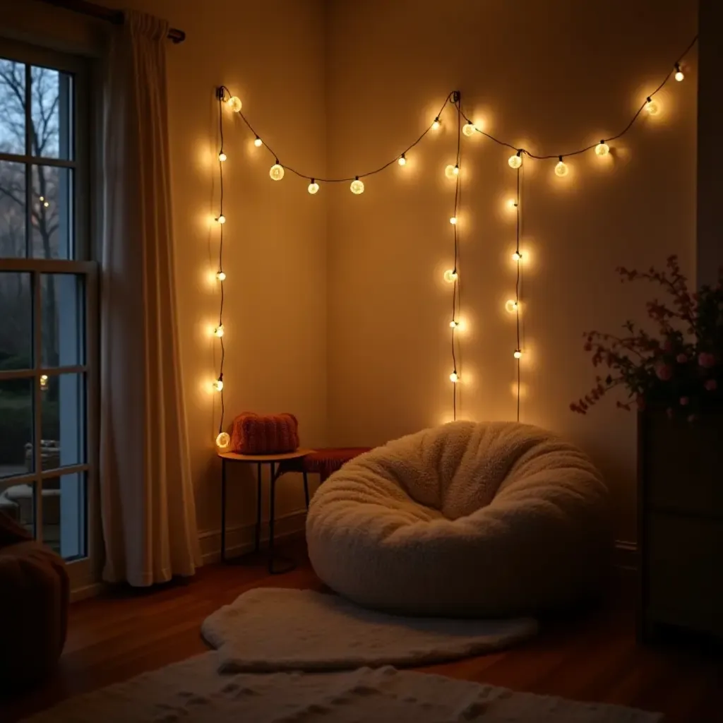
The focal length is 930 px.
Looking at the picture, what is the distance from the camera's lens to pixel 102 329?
12.0 ft

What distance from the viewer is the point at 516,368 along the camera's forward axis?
4191 millimetres

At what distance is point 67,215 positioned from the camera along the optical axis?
3666mm

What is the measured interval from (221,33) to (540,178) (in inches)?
61.9

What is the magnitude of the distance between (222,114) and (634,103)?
1794 mm

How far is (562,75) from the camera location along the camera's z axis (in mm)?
4027

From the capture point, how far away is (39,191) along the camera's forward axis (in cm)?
353

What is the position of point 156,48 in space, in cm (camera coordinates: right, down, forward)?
(-82, -125, 373)

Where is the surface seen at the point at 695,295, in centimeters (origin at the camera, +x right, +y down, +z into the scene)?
(107, -21, 299)

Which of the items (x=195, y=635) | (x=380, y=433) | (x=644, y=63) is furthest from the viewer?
(x=380, y=433)

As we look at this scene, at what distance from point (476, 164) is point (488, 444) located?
1319 mm

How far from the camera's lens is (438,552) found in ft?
10.5

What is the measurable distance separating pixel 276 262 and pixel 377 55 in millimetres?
1148

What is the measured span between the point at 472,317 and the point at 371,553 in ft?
4.72

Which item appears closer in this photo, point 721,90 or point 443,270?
point 721,90

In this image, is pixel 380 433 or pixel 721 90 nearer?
pixel 721 90

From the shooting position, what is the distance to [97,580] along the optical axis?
371 cm

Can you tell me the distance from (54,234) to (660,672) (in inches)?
104

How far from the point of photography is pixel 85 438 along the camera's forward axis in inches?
145

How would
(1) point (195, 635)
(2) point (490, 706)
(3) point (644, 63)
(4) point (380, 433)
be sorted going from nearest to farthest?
(2) point (490, 706)
(1) point (195, 635)
(3) point (644, 63)
(4) point (380, 433)

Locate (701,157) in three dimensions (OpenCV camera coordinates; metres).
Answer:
(1.28, -0.77, 3.52)

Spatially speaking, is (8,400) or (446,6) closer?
(8,400)

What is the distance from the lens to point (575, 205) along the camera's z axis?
4016 millimetres
